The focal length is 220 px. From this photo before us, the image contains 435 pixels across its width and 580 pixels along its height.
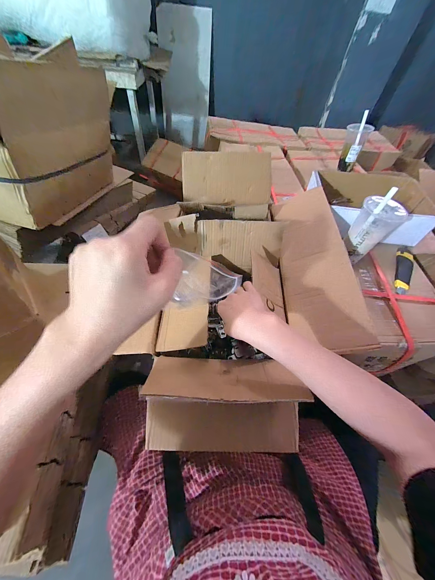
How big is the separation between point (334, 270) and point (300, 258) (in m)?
0.085

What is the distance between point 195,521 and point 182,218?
525mm

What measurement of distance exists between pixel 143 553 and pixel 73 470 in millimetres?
204

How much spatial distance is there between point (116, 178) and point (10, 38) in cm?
161.0

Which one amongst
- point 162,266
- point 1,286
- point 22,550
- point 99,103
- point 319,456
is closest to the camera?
point 162,266

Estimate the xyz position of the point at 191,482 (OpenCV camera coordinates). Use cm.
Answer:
(-4.7, 34.2, 38.7)

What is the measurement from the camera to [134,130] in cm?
186.4

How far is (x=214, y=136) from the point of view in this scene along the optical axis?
42.39 inches

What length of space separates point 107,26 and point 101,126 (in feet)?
4.983

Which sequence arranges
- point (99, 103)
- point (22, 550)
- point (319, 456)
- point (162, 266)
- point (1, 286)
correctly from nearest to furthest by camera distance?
1. point (162, 266)
2. point (1, 286)
3. point (22, 550)
4. point (319, 456)
5. point (99, 103)

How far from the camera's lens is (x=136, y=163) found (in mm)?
2002

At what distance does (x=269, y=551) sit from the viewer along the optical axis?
0.780ft

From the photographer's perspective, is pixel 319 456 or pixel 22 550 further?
pixel 319 456

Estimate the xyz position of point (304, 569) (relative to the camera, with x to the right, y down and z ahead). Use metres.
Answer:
(0.086, 0.276, 0.215)

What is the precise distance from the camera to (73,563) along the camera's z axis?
27.60 inches

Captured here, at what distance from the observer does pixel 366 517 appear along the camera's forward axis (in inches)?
14.91

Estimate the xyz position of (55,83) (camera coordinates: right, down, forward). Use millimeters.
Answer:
(-406, -516, 545)

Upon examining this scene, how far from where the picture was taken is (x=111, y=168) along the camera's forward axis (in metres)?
0.851

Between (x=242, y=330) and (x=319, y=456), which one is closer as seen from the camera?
(x=242, y=330)

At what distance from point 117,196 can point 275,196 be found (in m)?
0.647

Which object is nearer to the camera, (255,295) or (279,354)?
(279,354)

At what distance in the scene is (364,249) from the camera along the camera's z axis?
1.796 feet

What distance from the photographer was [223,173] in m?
0.653
